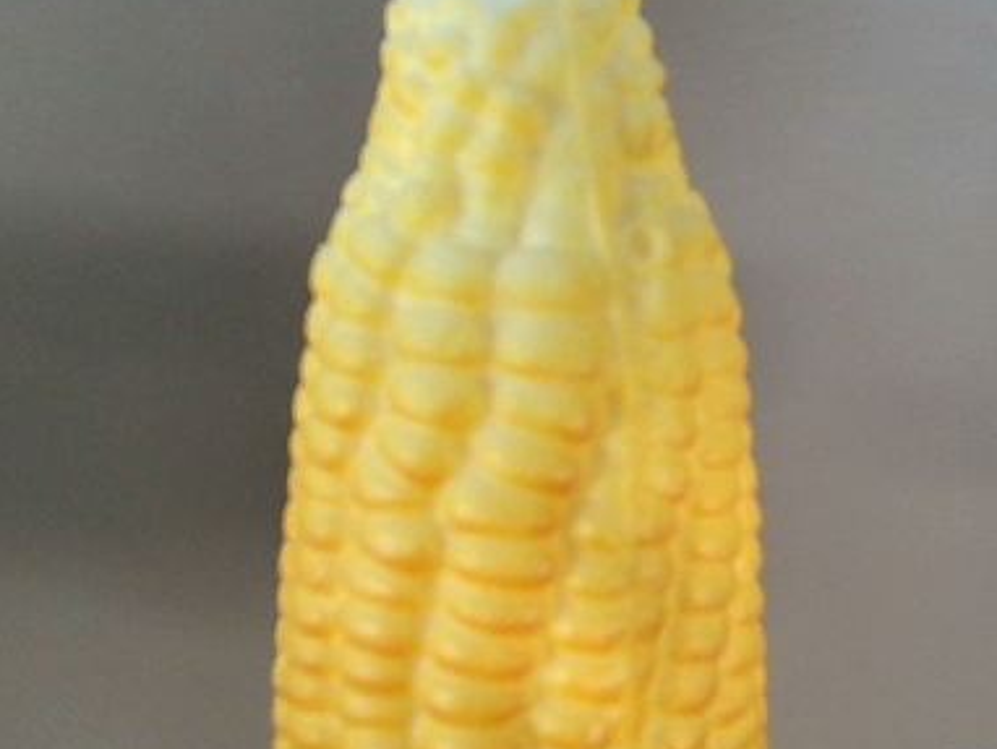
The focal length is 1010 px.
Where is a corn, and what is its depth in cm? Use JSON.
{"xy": [520, 669], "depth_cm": 8.5}
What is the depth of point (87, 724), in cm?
36.4
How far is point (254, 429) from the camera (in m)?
0.297
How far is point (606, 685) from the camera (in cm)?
8.6
